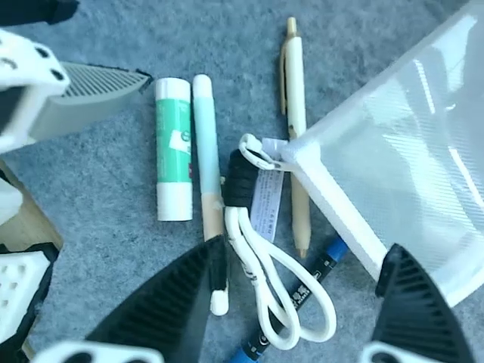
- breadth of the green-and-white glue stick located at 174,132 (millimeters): 18
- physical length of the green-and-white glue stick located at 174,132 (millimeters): 79
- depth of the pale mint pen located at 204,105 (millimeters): 199
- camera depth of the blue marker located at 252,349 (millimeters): 197
